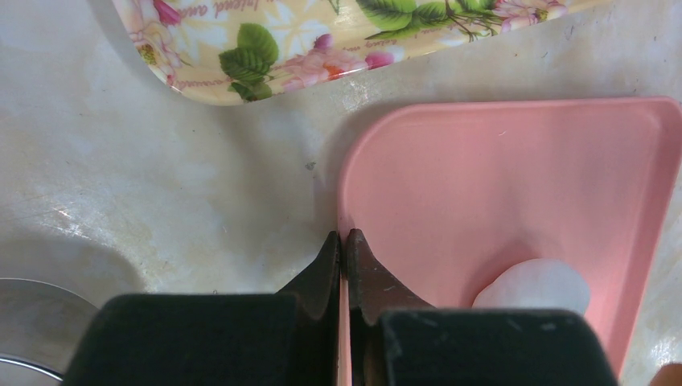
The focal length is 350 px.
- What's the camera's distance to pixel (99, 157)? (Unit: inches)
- ~4.4 in
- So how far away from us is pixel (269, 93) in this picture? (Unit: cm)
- ~10.9 cm
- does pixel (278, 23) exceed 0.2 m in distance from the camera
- Nope
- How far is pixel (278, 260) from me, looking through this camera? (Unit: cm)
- ~14.6 cm
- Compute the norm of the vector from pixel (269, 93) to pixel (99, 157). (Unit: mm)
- ~60 mm
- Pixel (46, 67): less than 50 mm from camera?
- Nope
